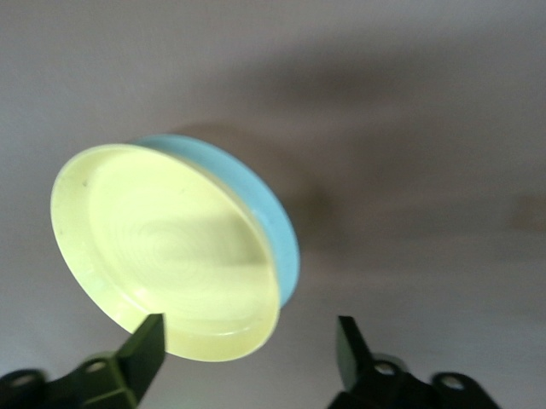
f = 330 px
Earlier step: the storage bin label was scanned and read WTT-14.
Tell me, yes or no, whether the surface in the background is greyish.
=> Yes, it is
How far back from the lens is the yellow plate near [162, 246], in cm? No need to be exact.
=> Approximately 25 centimetres.
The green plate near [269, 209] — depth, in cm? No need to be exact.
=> Approximately 20 centimetres.
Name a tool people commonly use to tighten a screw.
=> A screwdriver
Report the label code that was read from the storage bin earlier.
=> WTT-14
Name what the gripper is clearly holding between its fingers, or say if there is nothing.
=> Nothing between its fingers
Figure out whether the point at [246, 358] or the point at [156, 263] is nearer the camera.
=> The point at [156, 263].
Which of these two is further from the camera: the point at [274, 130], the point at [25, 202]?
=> The point at [25, 202].
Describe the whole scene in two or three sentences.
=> A pale yellow-green round dish and a light blue one overlap on a plain grey surface, with the yellowish one in front. Two black gripper fingers reach in from the bottom edge, and soft dark shadows fall across the surface to the right of the dishes.
